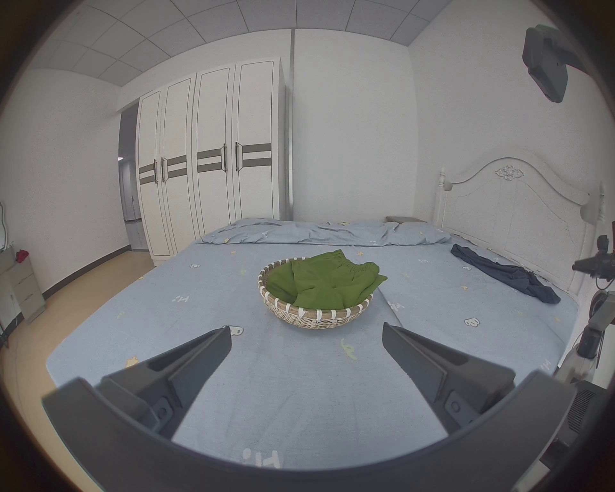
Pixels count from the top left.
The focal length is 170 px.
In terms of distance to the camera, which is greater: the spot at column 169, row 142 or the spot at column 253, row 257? the spot at column 169, row 142
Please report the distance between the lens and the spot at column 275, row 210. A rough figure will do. 1.4m
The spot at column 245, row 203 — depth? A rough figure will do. 1.4m
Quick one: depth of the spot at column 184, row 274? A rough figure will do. 0.5m
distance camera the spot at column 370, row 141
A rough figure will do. 1.6m
